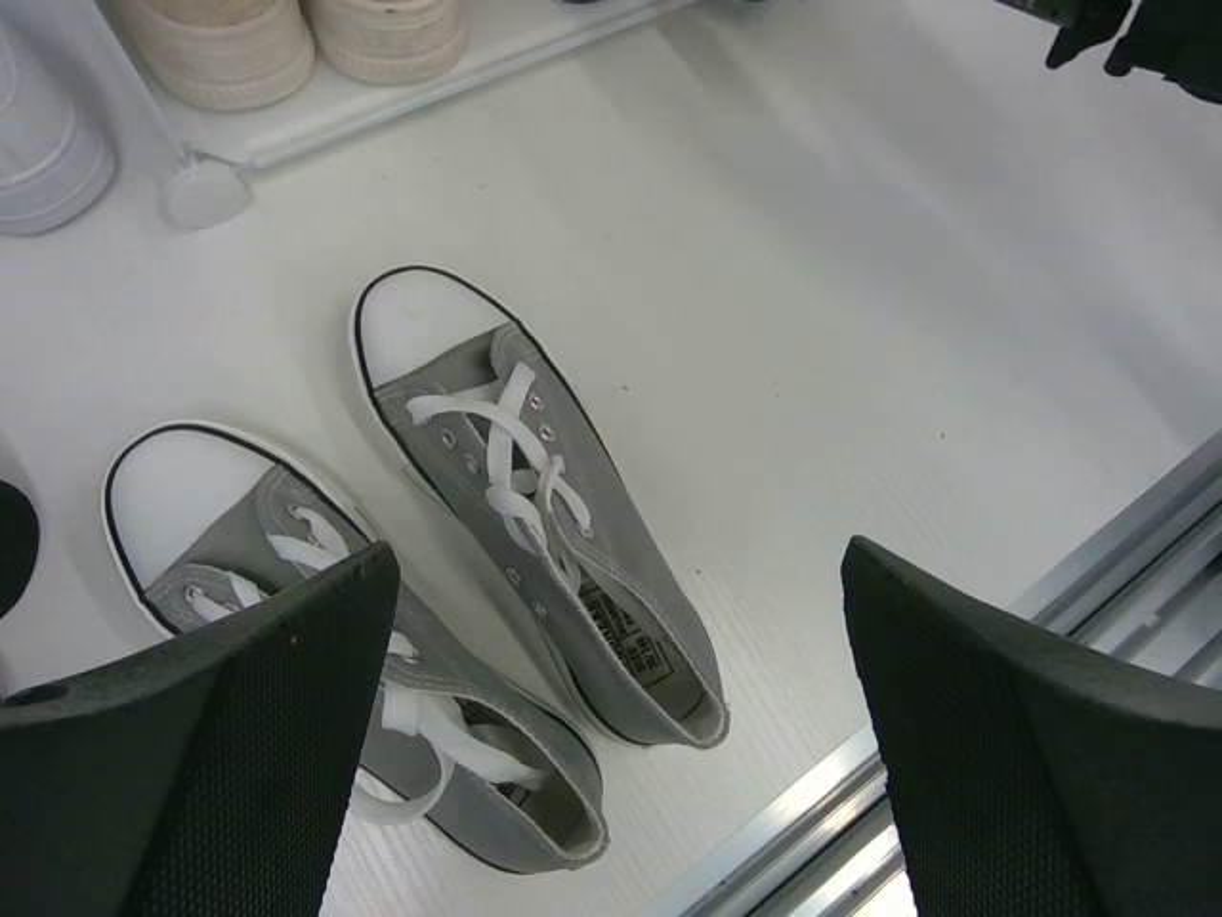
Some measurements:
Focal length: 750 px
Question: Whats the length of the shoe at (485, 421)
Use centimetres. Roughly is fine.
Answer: About 24 centimetres.

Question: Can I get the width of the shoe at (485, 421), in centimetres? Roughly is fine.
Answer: About 7 centimetres.

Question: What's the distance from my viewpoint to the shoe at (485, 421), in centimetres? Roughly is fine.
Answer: About 31 centimetres.

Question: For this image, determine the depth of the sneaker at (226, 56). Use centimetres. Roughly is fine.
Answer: About 35 centimetres.

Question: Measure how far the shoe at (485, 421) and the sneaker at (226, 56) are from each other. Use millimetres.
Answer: About 220 millimetres.

